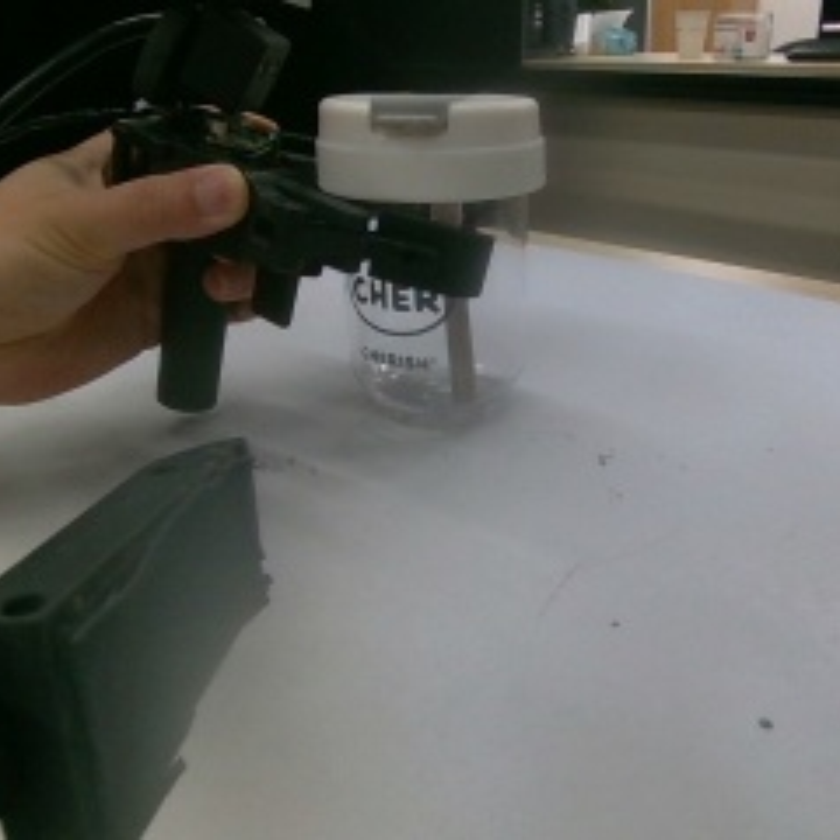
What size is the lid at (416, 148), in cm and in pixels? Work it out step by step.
Real span ≈ 7.8 cm
Edge pixels: (316, 148), (544, 148)
Span in the image = 544 - 316 = 228 px
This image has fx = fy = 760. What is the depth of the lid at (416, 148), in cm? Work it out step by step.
Depth = focal length · real span / span in the image = 760 · 7.8 / 228 = 26.0 cm
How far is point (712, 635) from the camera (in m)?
0.203
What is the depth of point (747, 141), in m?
1.477
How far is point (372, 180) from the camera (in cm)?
24.8
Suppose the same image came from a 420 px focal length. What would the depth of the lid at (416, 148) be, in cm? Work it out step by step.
Depth = focal length · real span / span in the image = 420 · 7.8 / 228 = 14.4 cm
